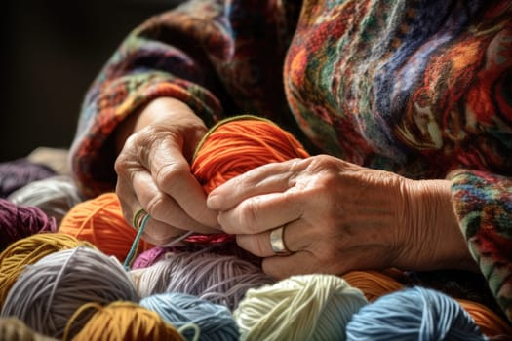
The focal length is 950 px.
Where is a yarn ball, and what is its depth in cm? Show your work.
Position in the image: (201, 277)
Edges: (132, 274), (274, 281)
Size in the image = sqrt((274 - 132)^2 + (281 - 274)^2) = 142 px
Real size: about 9.8 cm
Depth = focal length * real size / size in the image = 950 * 9.8 / 142 = 65.6 cm
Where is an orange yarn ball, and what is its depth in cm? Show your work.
Position in the image: (242, 149)
Edges: (192, 164), (293, 135)
Size in the image = sqrt((293 - 192)^2 + (164 - 135)^2) = 105 px
Real size: about 7.7 cm
Depth = focal length * real size / size in the image = 950 * 7.7 / 105 = 69.7 cm
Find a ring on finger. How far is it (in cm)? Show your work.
Position in the image: (279, 241)
Edges: (277, 228), (281, 254)
Size in the image = sqrt((281 - 277)^2 + (254 - 228)^2) = 26 px
Real size: about 1.8 cm
Depth = focal length * real size / size in the image = 950 * 1.8 / 26 = 65.8 cm
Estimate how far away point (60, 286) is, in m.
0.598
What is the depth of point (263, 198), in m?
0.635
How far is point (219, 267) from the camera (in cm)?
65.8
